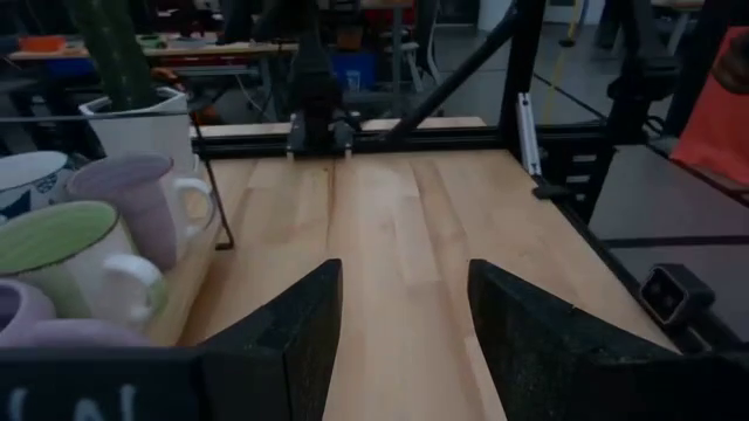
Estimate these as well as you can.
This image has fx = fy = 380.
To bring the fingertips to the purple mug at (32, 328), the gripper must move 19 cm left, 7 cm down and 7 cm forward.
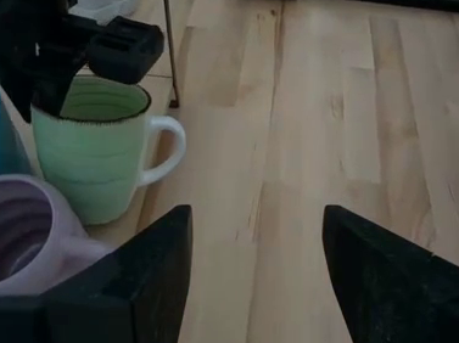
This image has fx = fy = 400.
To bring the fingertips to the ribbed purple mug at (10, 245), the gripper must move 17 cm left, 10 cm down and 15 cm forward.
